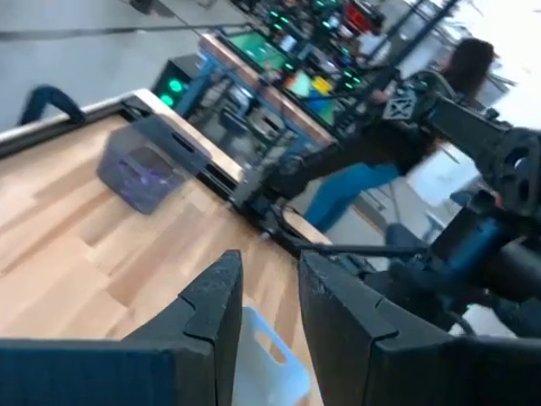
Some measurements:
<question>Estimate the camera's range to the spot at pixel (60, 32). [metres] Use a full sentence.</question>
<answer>The estimated depth of the spot at pixel (60, 32) from the camera is 2.515 m.</answer>
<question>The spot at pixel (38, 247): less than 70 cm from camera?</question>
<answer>Yes</answer>
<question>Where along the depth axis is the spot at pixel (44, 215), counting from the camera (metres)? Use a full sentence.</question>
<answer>From where the picture was taken, the spot at pixel (44, 215) is about 0.485 m away.</answer>
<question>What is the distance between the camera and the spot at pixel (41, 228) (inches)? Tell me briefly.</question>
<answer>The spot at pixel (41, 228) sits 18.4 in from the camera.</answer>
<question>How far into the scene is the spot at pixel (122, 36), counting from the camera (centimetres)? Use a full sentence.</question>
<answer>The range from the camera to the spot at pixel (122, 36) is 310.2 cm.</answer>
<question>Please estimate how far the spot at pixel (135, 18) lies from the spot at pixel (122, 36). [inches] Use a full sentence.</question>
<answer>The distance of the spot at pixel (135, 18) from the spot at pixel (122, 36) is about 23.8 in.</answer>
